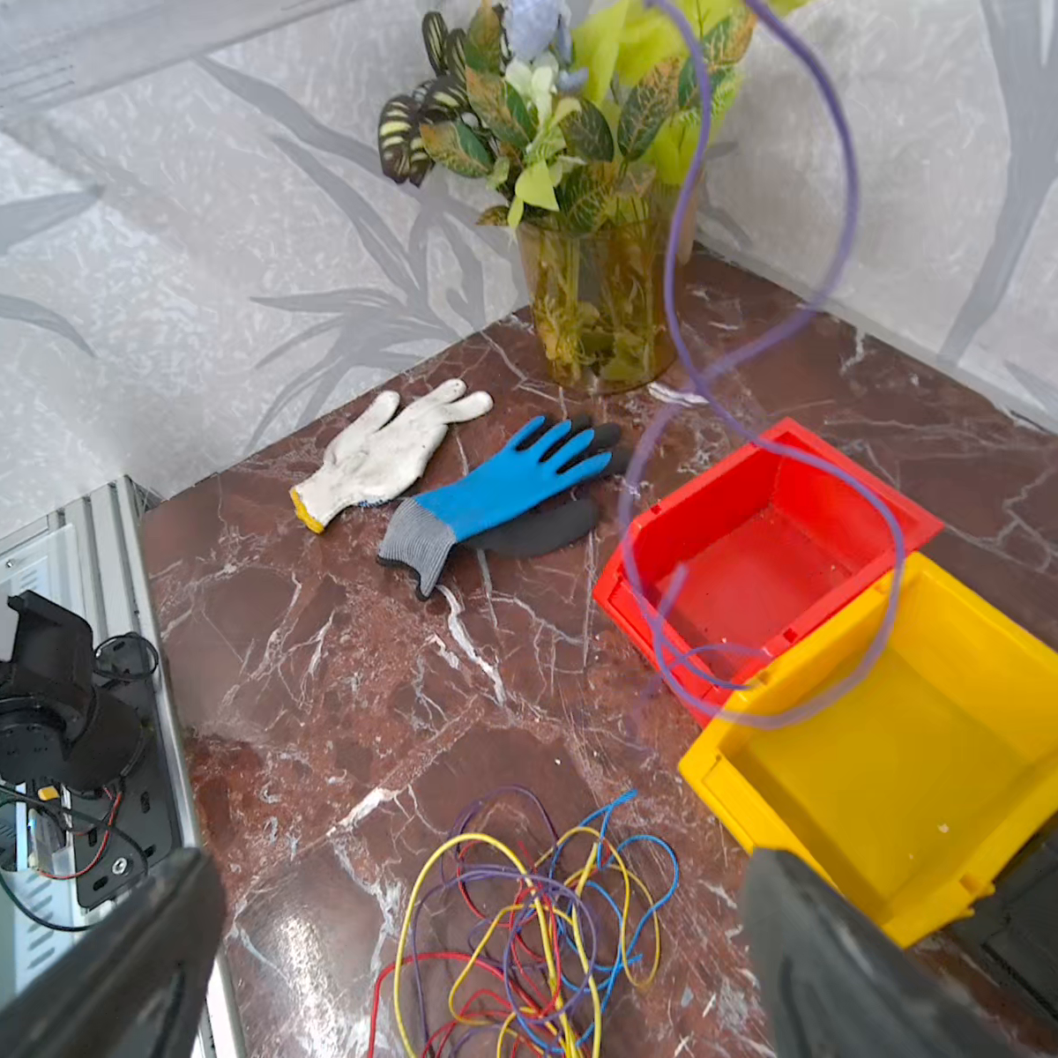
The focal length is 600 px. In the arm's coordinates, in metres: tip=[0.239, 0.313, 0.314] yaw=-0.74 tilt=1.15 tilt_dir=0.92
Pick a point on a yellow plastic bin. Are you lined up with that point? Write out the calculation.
Yellow plastic bin: pixel (913, 784)
Spot straight below the gripper: (592, 997)
Gap right in the picture ≈ 0.200 m
Gap up in the picture ≈ 0.095 m
Picture right, in the arm's axes = (cos(yaw), sin(yaw)) = (cos(-0.74), sin(-0.74)) = (0.738, -0.674)
Picture up, in the arm's axes = (-sin(yaw), cos(yaw)) = (0.674, 0.738)
Move = gap right * picture right + gap up * picture up = 0.200 * (0.738, -0.674) + 0.095 * (0.674, 0.738) = (0.212, -0.065) m
Target = tip + move = (0.239, 0.313) + (0.212, -0.065) = (0.451, 0.248) m
Distance to move = sqrt(0.212^2 + (-0.065)^2) = 0.222 m
Lined up (within 0.02 m)? 0.222 >= 0.02, so no
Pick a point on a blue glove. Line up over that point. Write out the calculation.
Blue glove: pixel (537, 468)
Spot straight below the gripper: (592, 997)
Gap right in the picture ≈ -0.007 m
Gap up in the picture ≈ 0.350 m
Picture right, in the arm's axes = (cos(yaw), sin(yaw)) = (cos(-0.74), sin(-0.74)) = (0.738, -0.674)
Picture up, in the arm's axes = (-sin(yaw), cos(yaw)) = (0.674, 0.738)
Move = gap right * picture right + gap up * picture up = -0.007 * (0.738, -0.674) + 0.350 * (0.674, 0.738) = (0.231, 0.263) m
Target = tip + move = (0.239, 0.313) + (0.231, 0.263) = (0.470, 0.576) m
Distance to move = sqrt(0.231^2 + 0.263^2) = 0.350 m
Lined up to begin with (within 0.02 m)? 0.350 >= 0.02, so no
